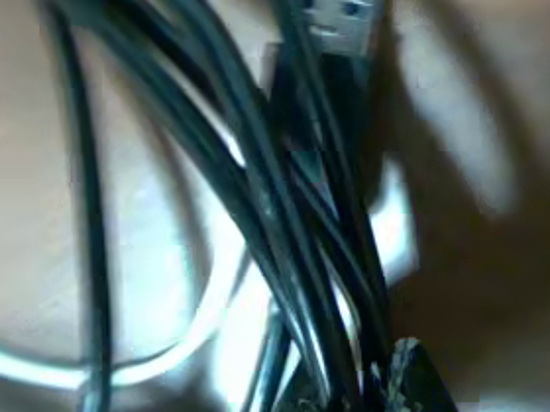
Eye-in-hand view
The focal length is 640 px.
Q1. Now find how far the surface at (250,18) is from the silver USB plug at (338,4).
A1. about 16 millimetres

Q2. the surface at (270,91) further than 180 millimetres from cam
Reply YES or NO.
A2. NO

Q3. How far into the scene is the silver USB plug at (338,4), counting from the camera?
A3. about 88 millimetres

